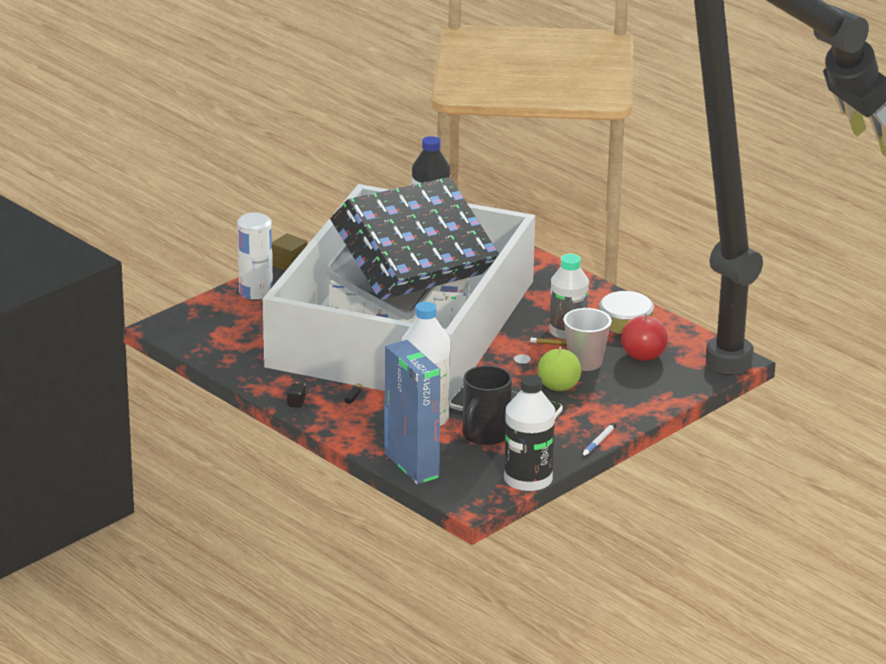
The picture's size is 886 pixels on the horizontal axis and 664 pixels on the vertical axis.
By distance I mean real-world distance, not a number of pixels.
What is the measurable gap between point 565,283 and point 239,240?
52.1cm

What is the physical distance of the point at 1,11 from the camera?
25.353ft

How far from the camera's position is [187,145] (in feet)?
23.115

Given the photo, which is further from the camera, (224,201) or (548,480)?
(224,201)

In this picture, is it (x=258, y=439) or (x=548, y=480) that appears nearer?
(x=548, y=480)

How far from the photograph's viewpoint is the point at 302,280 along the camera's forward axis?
4407mm

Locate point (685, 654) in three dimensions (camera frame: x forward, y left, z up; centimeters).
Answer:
(526.8, -44.7, -59.6)

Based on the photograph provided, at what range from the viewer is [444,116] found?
6241 millimetres

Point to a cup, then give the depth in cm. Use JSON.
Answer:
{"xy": [587, 335], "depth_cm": 431.0}

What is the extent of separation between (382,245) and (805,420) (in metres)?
1.909

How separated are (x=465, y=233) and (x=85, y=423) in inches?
50.91

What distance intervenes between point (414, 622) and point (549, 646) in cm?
25.9

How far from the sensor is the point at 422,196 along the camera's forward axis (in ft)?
14.486

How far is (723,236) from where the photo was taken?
4236 millimetres

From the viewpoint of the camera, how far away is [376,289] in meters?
4.307

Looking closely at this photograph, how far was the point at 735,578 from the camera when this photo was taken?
5479 millimetres

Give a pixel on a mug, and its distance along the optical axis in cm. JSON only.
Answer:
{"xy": [485, 404], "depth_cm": 413.2}

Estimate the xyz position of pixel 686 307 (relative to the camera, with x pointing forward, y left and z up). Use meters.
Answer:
(6.382, -0.544, 0.055)

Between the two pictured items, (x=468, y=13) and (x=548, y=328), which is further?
(x=468, y=13)
